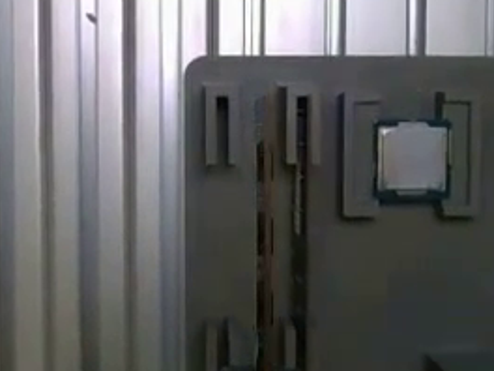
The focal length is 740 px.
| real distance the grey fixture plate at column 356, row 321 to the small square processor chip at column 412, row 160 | 0.08 m |
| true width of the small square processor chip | 0.03 m |
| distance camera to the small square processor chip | 0.34 m |
